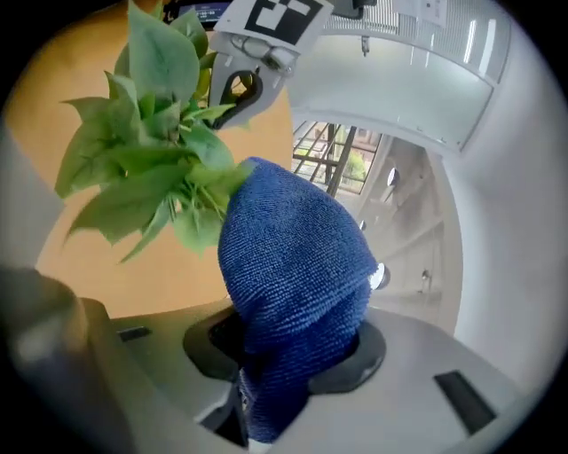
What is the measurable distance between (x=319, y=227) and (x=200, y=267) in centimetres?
44.2

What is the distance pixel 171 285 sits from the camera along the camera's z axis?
297mm

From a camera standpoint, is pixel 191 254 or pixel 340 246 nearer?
pixel 340 246

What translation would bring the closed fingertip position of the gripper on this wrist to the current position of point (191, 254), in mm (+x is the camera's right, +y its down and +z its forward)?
(-262, 21, 233)

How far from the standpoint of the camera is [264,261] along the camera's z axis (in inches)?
2.60

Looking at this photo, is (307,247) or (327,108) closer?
(307,247)

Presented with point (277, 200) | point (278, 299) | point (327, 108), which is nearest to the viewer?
point (278, 299)

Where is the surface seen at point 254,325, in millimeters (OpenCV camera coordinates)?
(-16, 50, 59)

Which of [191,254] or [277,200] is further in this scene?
[191,254]

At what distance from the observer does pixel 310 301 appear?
57 millimetres

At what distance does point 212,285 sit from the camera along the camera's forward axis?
1.503 ft

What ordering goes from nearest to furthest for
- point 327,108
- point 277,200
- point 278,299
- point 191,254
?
point 278,299, point 277,200, point 191,254, point 327,108

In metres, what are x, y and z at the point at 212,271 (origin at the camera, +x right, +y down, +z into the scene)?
(-0.259, 0.156, 0.438)

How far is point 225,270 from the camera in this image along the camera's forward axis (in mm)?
68

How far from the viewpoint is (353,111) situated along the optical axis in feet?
3.644

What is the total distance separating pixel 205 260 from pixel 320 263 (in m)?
0.439

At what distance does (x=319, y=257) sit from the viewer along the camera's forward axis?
2.54 inches

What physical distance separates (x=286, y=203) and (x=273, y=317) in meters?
0.062

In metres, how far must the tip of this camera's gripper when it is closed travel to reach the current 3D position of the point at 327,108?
1.907

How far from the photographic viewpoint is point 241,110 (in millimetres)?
136

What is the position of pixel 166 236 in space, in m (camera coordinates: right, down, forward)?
(-0.280, 0.019, 0.258)

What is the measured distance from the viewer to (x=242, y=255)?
6.7cm

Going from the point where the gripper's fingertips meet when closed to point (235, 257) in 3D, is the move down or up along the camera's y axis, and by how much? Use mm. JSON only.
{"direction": "up", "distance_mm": 38}

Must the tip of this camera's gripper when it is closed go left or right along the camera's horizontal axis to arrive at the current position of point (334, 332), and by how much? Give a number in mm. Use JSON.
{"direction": "right", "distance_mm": 31}

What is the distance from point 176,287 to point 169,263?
0.295 feet

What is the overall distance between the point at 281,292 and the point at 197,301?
0.522 metres
